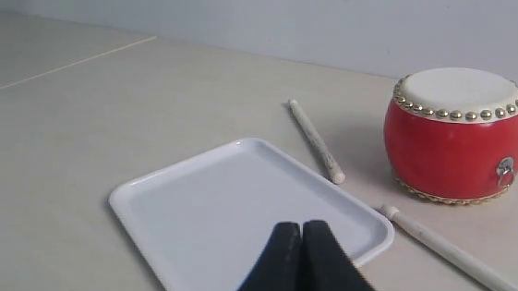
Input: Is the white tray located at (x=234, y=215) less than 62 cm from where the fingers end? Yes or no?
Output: Yes.
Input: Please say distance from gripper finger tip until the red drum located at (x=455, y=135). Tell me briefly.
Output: Around 32.5 cm to the red drum located at (x=455, y=135).
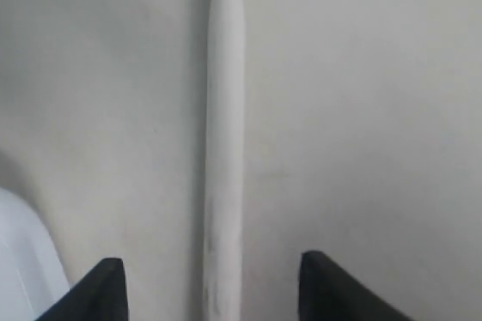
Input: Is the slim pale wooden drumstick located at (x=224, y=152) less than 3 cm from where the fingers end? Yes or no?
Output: No.
